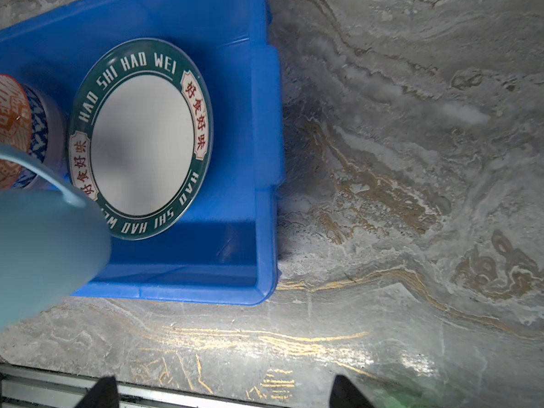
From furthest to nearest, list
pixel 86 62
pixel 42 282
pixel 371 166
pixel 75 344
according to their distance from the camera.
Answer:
pixel 75 344 → pixel 86 62 → pixel 371 166 → pixel 42 282

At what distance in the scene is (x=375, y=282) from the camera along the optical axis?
287 mm

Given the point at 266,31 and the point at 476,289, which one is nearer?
the point at 266,31

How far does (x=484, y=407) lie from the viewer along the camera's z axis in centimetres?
26.6

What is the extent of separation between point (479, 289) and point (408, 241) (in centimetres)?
6.0

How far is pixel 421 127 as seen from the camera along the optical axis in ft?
0.94

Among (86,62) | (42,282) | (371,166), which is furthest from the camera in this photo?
(86,62)

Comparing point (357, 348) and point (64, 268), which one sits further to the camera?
point (357, 348)

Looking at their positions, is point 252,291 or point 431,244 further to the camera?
point 431,244

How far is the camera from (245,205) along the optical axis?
0.31 meters

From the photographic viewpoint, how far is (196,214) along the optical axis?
32.3 centimetres

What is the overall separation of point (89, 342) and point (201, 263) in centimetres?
18.4

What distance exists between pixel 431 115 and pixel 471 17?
7.7 centimetres

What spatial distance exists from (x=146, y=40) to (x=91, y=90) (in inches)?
3.30

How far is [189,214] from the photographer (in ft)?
1.06

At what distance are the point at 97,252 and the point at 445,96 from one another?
30.1cm

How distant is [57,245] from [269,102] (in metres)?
0.16

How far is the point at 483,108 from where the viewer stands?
0.28m

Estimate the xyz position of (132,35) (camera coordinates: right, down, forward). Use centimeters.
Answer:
(-13.9, -15.6, 29.3)

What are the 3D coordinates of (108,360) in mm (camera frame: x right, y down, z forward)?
(-198, 177, 338)

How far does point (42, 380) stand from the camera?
356 millimetres

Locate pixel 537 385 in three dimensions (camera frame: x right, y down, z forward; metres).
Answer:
(0.195, 0.128, 0.260)

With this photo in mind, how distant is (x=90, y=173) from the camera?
1.014ft
